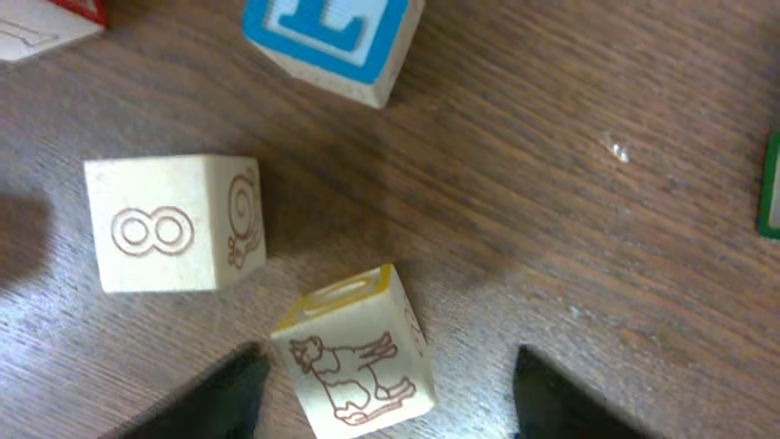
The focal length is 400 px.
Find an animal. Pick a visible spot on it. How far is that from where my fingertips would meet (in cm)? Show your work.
Where the fingertips would meet: pixel (385, 363), depth ≈ 9.5 cm
Animal: pixel (363, 400), depth ≈ 8.9 cm
Forward = object depth − fingertip depth = 8.9 − 9.5 = -0.6 cm
Right of the fingertips ≈ -0.5 cm
Down from the fingertips ≈ 0.6 cm
Total distance = √(forward² + right² + down²) = √((-0.6)² + (-0.5)² + 0.6²) = 1.0 cm
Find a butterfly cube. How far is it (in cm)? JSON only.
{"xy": [347, 337], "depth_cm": 8.7}
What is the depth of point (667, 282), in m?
0.11
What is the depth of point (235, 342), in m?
0.12
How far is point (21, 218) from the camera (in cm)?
12.2
